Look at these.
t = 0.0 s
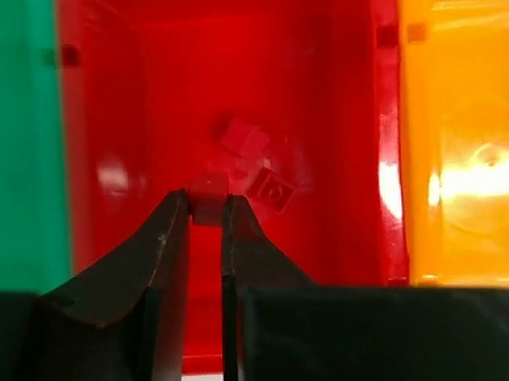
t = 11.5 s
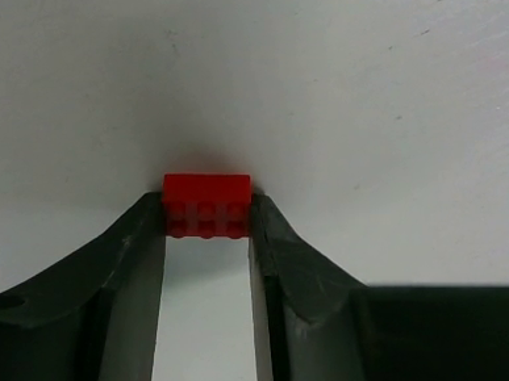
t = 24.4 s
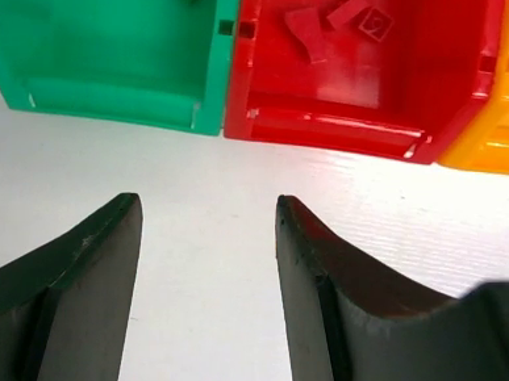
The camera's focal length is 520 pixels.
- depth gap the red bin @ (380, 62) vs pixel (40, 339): 230 mm
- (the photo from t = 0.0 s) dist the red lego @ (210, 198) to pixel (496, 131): 173 mm
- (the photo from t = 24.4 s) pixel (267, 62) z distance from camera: 300 mm
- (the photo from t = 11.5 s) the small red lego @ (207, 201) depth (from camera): 139 mm
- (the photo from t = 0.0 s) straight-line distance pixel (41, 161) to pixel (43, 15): 52 mm
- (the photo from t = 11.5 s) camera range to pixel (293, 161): 141 mm
